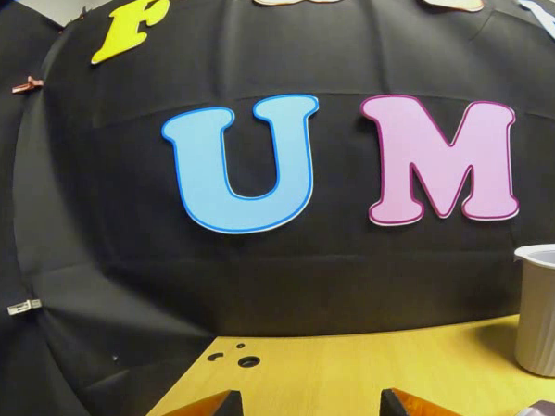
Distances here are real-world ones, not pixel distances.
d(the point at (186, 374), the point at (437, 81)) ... 90.3 cm
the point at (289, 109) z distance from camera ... 59.3 cm
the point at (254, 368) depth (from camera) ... 52.4 cm
